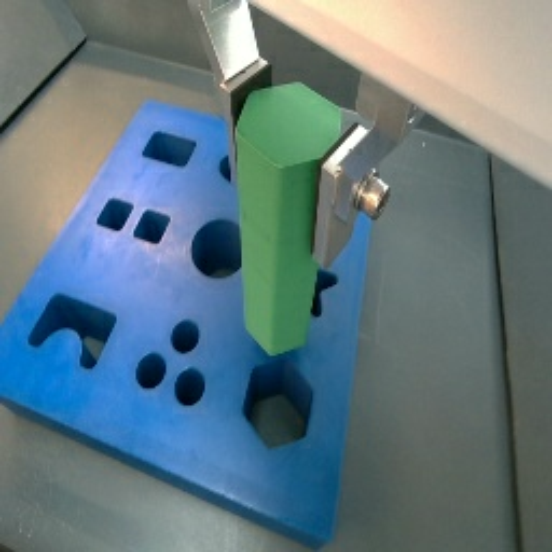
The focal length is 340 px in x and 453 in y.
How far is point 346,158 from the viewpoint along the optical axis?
0.107 m

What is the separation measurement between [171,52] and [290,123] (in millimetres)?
394

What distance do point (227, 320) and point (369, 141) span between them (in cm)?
14.5

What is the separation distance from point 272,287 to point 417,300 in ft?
0.657

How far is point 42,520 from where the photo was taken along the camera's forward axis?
218mm

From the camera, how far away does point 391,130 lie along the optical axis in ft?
0.342

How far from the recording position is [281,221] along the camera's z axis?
0.123 meters

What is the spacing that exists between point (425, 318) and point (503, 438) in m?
0.086

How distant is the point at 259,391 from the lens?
242mm

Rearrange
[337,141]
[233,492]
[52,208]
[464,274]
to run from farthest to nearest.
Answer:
1. [52,208]
2. [464,274]
3. [233,492]
4. [337,141]

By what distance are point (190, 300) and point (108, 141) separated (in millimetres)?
232

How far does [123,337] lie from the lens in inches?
8.69

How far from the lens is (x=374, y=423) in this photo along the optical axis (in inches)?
9.88

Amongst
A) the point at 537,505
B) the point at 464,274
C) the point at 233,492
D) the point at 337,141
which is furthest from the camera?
the point at 464,274

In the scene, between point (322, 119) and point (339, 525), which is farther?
point (339, 525)

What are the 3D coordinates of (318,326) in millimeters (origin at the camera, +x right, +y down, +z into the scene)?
(33, 26, 228)

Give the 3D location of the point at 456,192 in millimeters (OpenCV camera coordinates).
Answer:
(200, -67, 359)

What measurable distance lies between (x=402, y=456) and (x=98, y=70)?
1.585 ft

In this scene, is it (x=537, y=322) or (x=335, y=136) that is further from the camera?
(x=537, y=322)

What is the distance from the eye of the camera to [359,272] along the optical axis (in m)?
0.249

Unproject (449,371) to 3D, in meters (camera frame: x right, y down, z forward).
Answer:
(0.146, 0.058, 0.270)

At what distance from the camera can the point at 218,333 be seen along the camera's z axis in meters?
0.224
